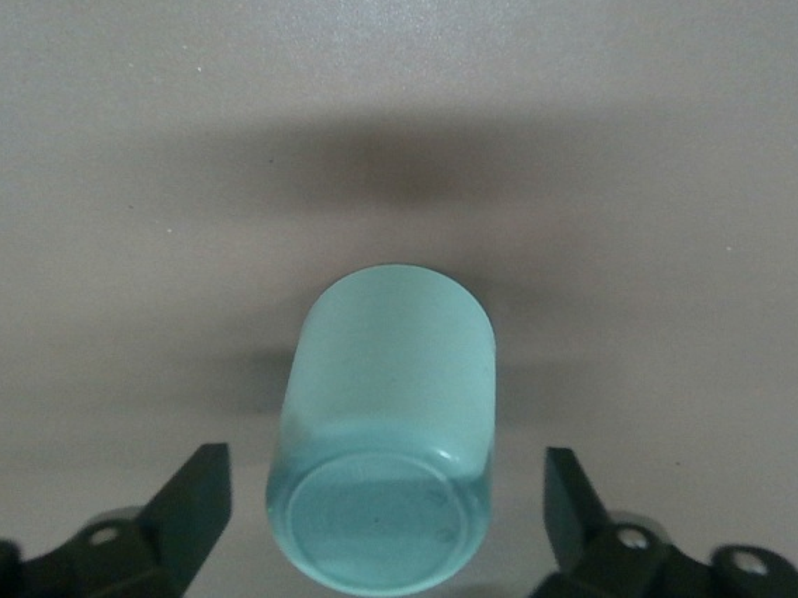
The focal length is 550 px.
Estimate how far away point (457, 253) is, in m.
0.195
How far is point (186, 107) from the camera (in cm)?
17.8
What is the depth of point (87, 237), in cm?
19.2
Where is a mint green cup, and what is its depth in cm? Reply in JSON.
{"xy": [380, 484], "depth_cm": 12.6}
